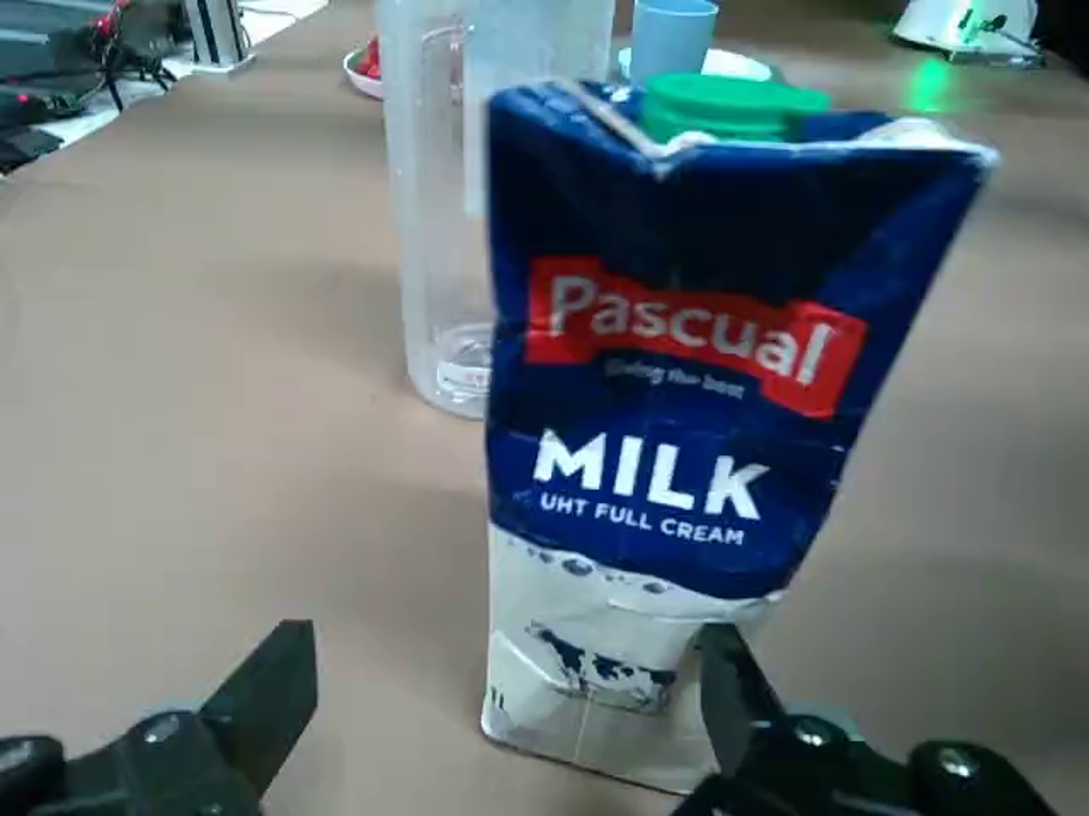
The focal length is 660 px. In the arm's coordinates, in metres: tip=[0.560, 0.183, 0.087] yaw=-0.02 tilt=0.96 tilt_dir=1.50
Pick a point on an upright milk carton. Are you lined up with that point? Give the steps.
Upright milk carton: pixel (664, 424)
Going straight down, the gripper lands at: (510, 724)
Gap right in the picture ≈ 0.027 m
Gap up in the picture ≈ 0.009 m
Picture right, in the arm's axes = (cos(yaw), sin(yaw)) = (cos(-0.02), sin(-0.02)) = (1.000, -0.020)
Picture up, in the arm's axes = (-sin(yaw), cos(yaw)) = (0.020, 1.000)
Move = gap right × picture right + gap up × picture up = 0.027 × (1.000, -0.020) + 0.009 × (0.020, 1.000) = (0.027, 0.008) m
Goal = tip + move = (0.560, 0.183) + (0.027, 0.008) = (0.587, 0.191) m
Distance to move = √(0.027² + 0.008²) = 0.028 m
Lined up (within 0.02 m)? 0.028 ≥ 0.02, so no
